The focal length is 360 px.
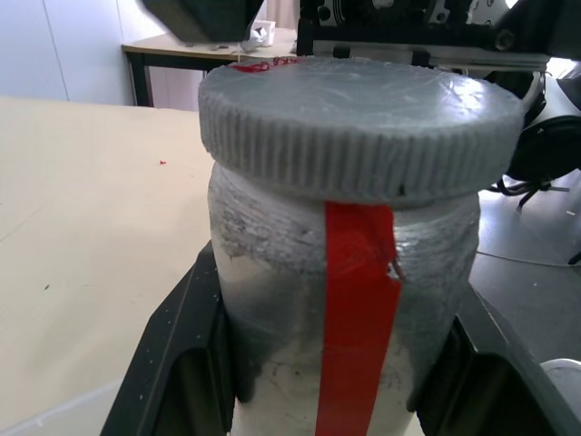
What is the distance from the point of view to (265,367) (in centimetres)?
6.2

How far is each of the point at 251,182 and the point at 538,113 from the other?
30.2cm

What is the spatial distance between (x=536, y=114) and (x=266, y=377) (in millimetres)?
304

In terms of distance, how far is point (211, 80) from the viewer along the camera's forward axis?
0.204 ft

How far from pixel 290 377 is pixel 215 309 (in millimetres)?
17

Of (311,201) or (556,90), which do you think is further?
(556,90)

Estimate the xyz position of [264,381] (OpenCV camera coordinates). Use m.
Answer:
(-0.005, 0.029, 0.064)

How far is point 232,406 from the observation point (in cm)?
7.0

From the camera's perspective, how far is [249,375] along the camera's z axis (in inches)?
2.59

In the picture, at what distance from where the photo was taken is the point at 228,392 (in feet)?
0.218

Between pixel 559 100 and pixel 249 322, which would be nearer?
pixel 249 322

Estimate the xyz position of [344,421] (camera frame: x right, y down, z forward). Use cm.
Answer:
(1.0, 3.6, 6.4)

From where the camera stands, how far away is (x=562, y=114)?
264 millimetres

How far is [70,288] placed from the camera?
26.6 centimetres

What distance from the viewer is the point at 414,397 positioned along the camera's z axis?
0.217 ft
